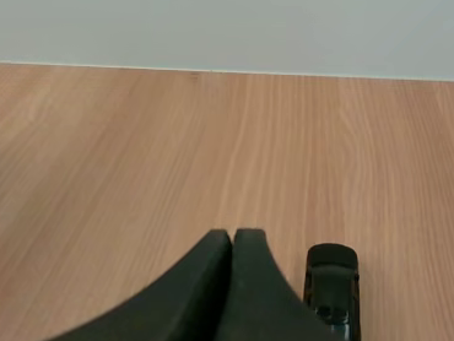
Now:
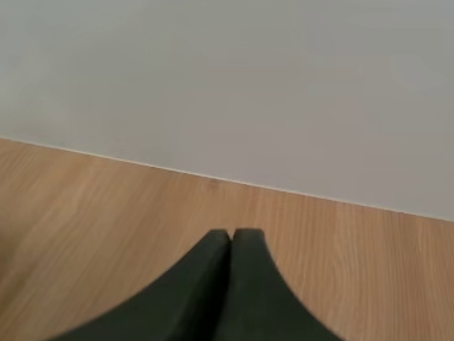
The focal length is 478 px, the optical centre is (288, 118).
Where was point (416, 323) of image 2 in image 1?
[449, 182]
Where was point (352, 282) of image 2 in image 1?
[367, 151]
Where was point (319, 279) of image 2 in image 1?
[328, 152]
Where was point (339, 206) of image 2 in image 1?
[341, 82]
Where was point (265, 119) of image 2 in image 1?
out of view
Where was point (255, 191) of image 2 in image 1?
[243, 78]
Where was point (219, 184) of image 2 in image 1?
[200, 76]
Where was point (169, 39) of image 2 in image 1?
out of view
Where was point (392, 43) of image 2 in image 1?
out of view
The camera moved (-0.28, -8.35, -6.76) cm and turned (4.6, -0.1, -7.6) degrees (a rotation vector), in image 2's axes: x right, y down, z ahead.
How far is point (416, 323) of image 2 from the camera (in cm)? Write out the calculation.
Match in image 1: (449, 182)
Lens distortion: small
Without the rotation = (449, 182) rotated by (-4.6, 0.1, 7.6) degrees = (440, 243)
Parallax in y = 243 - 323 = -80 px
Pixels from centre = 243 - 118 = 125 px
Depth = (focal length * move down - pixels from centre * move ahead) / parallax = (478 * (-8.35) - 125 * (-6.76)) / (-80) = (-3991.3 - (-845)) / (-80) = -3146.3 / (-80) = 39.3 cm
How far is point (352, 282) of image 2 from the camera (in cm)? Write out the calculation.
Match in image 1: (367, 151)
Lens distortion: small
Without the rotation = (367, 151) rotated by (-4.6, 0.1, 7.6) degrees = (361, 200)
Parallax in y = 200 - 282 = -82 px
Pixels from centre = 200 - 118 = 82 px
Depth = (focal length * move down - pixels from centre * move ahead) / parallax = (478 * (-8.35) - 82 * (-6.76)) / (-82) = (-3991.3 - (-554.32)) / (-82) = -3436.98 / (-82) = 41.9 cm
